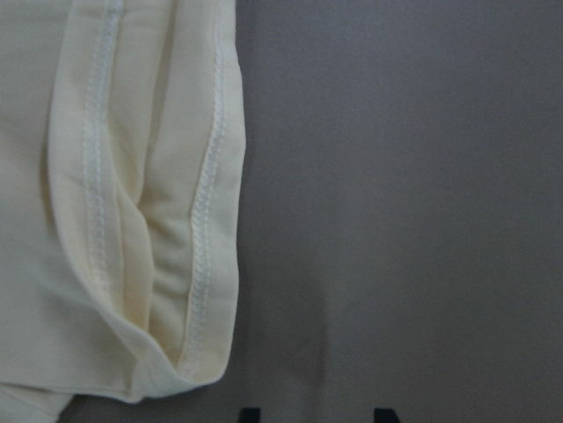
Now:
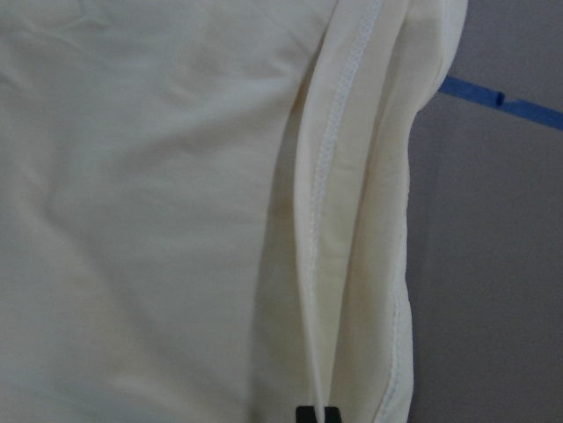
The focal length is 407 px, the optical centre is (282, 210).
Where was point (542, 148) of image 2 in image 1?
out of view
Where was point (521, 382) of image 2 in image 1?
[357, 149]
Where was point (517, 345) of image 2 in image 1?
[353, 116]
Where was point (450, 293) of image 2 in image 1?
[287, 67]
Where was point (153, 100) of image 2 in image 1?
out of view
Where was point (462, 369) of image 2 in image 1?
[299, 137]
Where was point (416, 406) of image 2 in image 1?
[254, 170]
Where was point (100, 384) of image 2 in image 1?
out of view
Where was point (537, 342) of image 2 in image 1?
[371, 114]
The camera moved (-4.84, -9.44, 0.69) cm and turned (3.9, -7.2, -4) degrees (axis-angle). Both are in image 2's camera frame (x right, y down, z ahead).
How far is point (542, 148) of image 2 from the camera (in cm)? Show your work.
In image 1: out of view, so can't triangulate
Depth by eye ≈ 21.3 cm
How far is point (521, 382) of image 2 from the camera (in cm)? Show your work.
In image 1: (357, 149)
Lens distortion: small
Corrected for the turn = (357, 149) rotated by (-3.9, 7.2, 4) degrees = (414, 183)
Shift in y = 183 - 382 = -199 px
Pixels from centre = 183 - 210 = -27 px
Depth = (focal length · move down - pixels from centre · move ahead) / shift = (407 · (-9.44) - (-27) · 0.69) / (-199) = (-3842.08 - (-18.63)) / (-199) = -3823.45 / (-199) = 19.2 cm
